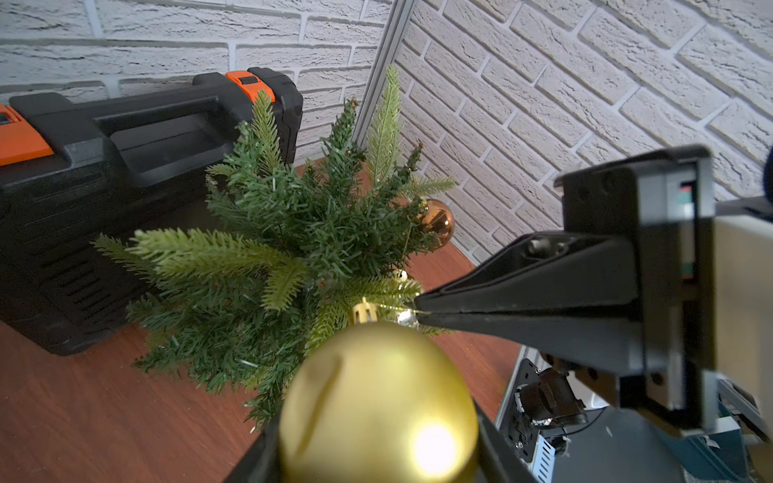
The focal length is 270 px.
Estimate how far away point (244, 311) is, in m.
0.23
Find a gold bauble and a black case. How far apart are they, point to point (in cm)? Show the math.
Gold bauble: at (379, 420), depth ≈ 6.4 cm
Black case: at (119, 180), depth ≈ 24.3 cm
Offset across the image ≈ 25.3 cm
Depth offset = 24.3 − 6.4 = 17.9 cm
Distance = √(offset across the image² + depth offset²) = √(25.3² + 17.9²) = 31.0 cm
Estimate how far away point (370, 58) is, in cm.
72.7
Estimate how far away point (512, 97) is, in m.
0.61
